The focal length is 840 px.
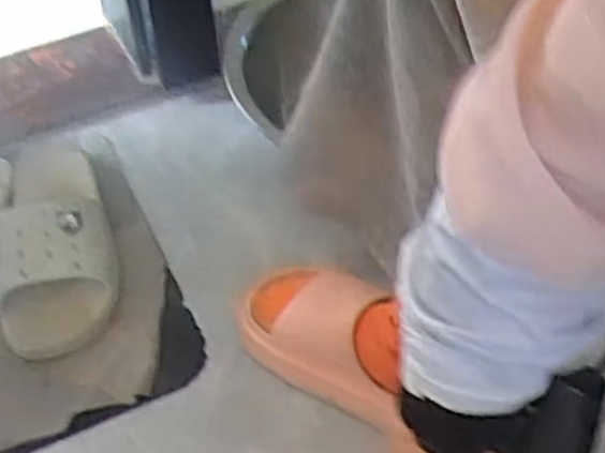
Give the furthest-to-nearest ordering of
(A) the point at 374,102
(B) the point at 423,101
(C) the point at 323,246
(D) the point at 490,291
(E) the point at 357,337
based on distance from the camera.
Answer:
(C) the point at 323,246 → (E) the point at 357,337 → (A) the point at 374,102 → (B) the point at 423,101 → (D) the point at 490,291

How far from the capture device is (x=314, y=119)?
574 mm

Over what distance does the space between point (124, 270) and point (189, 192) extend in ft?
0.47

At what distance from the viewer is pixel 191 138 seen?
0.95 meters

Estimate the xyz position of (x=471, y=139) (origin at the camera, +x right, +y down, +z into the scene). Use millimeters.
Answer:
(67, -35, 333)

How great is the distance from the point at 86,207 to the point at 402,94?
404mm

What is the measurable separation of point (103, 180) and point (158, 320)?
0.19m

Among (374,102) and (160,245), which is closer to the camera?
(374,102)

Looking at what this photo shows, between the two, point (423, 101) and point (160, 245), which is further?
point (160, 245)

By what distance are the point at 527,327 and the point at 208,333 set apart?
44.7 centimetres

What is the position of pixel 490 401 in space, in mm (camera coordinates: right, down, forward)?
(90, 84, 399)

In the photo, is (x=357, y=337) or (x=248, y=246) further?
(x=248, y=246)

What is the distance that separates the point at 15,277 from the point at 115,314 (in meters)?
0.09

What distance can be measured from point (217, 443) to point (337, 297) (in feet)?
0.52

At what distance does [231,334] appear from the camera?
76.9 centimetres

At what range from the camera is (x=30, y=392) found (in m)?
0.74

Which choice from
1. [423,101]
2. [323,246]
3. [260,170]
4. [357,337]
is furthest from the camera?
[260,170]

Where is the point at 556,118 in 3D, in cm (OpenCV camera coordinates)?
(9.4, -4.0, 30.9)

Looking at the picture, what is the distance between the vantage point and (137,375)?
740 mm

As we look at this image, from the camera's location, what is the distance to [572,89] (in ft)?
0.96

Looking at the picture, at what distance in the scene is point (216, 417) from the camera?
28.17 inches

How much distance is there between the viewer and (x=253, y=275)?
0.82 meters

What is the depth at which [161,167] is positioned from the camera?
3.037 ft
